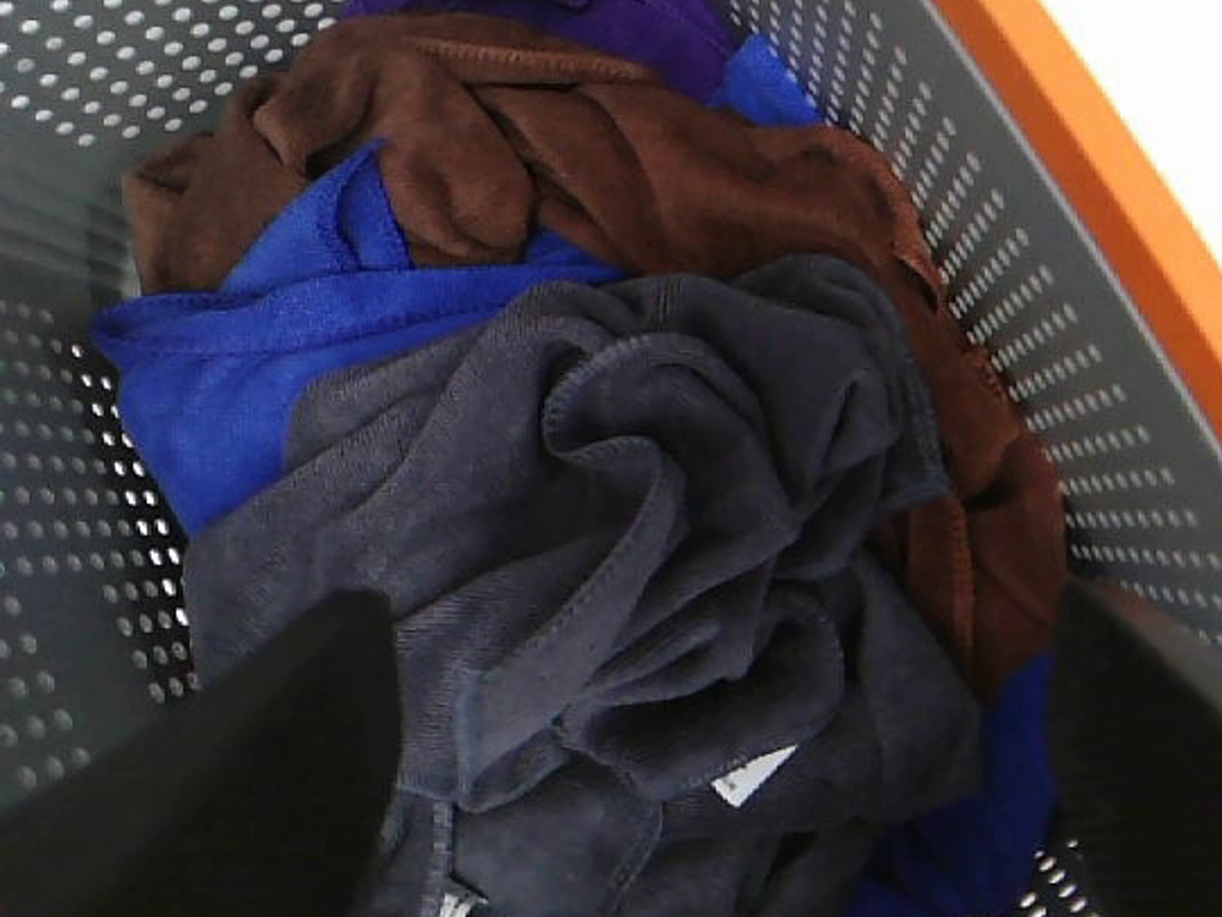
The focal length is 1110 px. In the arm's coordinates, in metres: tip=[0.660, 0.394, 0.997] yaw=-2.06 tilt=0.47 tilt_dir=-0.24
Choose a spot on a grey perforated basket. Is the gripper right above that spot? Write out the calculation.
Grey perforated basket: pixel (949, 177)
Spot straight below the gripper: (783, 556)
Gap right in the image ≈ 0.041 m
Gap up in the image ≈ 0.095 m
Image right, in the arm's axes = (cos(yaw), sin(yaw)) = (cos(-2.06), sin(-2.06)) = (-0.470, -0.883)
Image up, in the arm's axes = (-sin(yaw), cos(yaw)) = (0.883, -0.470)
Move = gap right · image right + gap up · image up = 0.041 · (-0.470, -0.883) + 0.095 · (0.883, -0.470) = (0.065, -0.081) m
New position = tip + move = (0.660, 0.394) + (0.065, -0.081) = (0.725, 0.313) m
Length of the move = √(0.065² + (-0.081)²) = 0.104 m
Lined up (within 0.02 m)? 0.104 ≥ 0.02, so no
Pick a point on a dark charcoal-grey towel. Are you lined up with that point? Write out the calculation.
Dark charcoal-grey towel: pixel (658, 536)
Spot straight below the gripper: (783, 556)
Gap right in the image ≈ -0.028 m
Gap up in the image ≈ 0.006 m
Image right, in the arm's axes = (cos(yaw), sin(yaw)) = (cos(-2.06), sin(-2.06)) = (-0.470, -0.883)
Image up, in the arm's axes = (-sin(yaw), cos(yaw)) = (0.883, -0.470)
Move = gap right · image right + gap up · image up = -0.028 · (-0.470, -0.883) + 0.006 · (0.883, -0.470) = (0.018, 0.022) m
New position = tip + move = (0.660, 0.394) + (0.018, 0.022) = (0.678, 0.416) m
Length of the move = √(0.018² + 0.022²) = 0.028 m
Lined up (within 0.02 m)? 0.028 ≥ 0.02, so no
